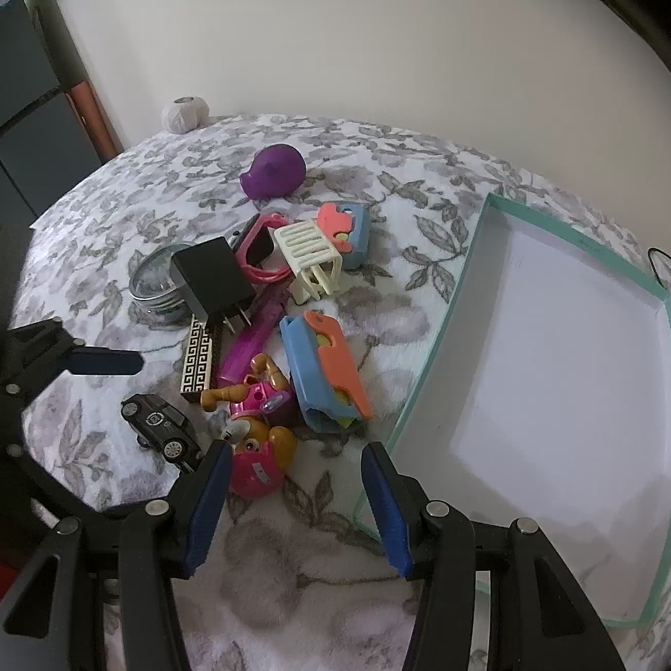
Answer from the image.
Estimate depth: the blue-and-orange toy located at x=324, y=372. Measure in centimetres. 16.2 cm or so.
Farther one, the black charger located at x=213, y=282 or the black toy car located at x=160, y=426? The black charger is farther.
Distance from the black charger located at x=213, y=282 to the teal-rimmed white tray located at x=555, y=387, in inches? Best guess: 9.2 in.
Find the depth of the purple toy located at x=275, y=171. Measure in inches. About 10.9 in from the camera.
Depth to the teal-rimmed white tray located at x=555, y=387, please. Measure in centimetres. Close to 15.4 cm.
